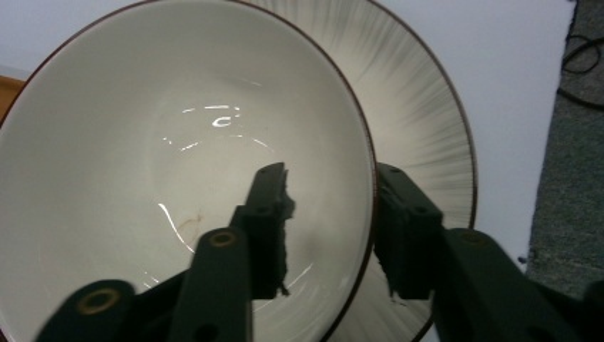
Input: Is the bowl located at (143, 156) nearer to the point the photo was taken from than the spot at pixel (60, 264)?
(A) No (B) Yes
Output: A
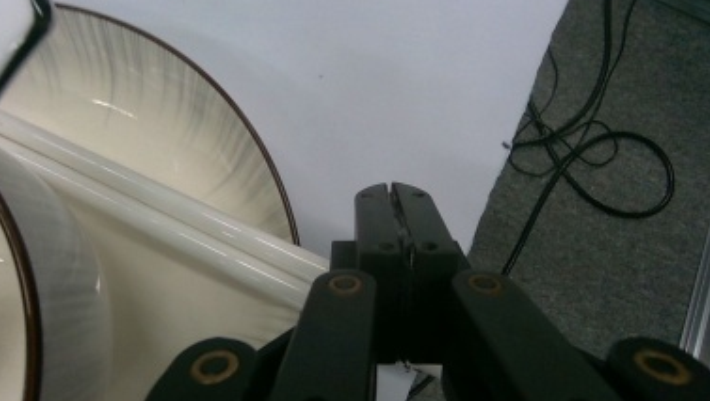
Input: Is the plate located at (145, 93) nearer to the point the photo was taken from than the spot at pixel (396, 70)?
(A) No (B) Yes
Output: B
